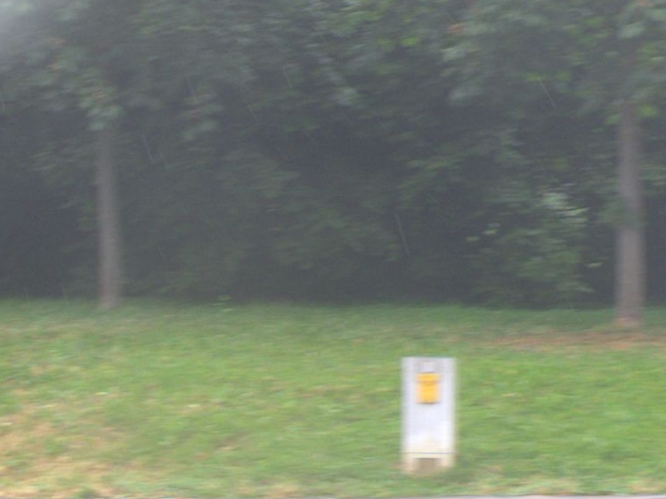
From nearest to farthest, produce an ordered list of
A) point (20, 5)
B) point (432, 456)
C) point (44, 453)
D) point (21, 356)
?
point (432, 456), point (44, 453), point (21, 356), point (20, 5)

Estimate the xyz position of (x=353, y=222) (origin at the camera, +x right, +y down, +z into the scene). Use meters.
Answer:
(0.22, -0.29, 33.20)

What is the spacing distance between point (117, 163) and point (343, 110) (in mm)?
2558

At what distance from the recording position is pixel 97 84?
29333 millimetres

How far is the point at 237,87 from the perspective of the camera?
30.5 m

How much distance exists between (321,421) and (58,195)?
15115 millimetres

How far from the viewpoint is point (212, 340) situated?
1089 inches

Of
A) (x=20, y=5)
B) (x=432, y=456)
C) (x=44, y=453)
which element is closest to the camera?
(x=432, y=456)

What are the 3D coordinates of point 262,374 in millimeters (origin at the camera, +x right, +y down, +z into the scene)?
(-575, 1009, 24849)

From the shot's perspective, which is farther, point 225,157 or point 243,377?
point 225,157

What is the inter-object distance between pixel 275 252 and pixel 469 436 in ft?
40.0

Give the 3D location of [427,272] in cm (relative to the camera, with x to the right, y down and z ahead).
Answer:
(111, 27, 3560)

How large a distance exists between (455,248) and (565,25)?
7923 millimetres

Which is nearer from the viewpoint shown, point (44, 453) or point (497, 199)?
point (44, 453)

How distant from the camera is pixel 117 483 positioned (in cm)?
2268

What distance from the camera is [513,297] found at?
107ft

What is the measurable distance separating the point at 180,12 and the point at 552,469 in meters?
9.07

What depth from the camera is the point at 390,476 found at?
71.5ft

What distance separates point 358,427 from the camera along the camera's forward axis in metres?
23.1

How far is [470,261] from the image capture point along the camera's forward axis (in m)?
33.6

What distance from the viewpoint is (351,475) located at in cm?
2185

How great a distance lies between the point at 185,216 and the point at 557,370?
1028cm

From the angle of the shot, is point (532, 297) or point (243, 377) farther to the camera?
point (532, 297)
